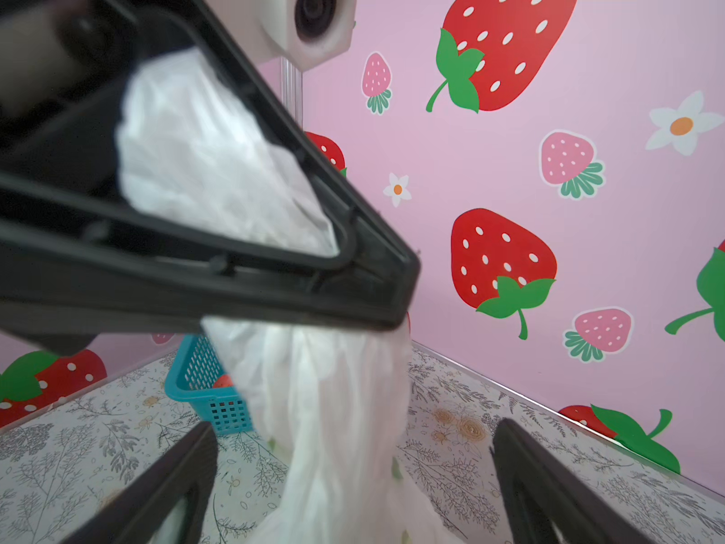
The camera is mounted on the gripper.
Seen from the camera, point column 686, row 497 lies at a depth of 405 mm.
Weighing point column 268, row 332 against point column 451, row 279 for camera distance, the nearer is point column 268, row 332.
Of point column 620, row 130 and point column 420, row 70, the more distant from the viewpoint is point column 420, row 70.
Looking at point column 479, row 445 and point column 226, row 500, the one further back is point column 479, row 445.
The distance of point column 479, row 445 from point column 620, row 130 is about 441 mm.
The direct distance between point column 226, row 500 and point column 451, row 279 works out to 471 mm.
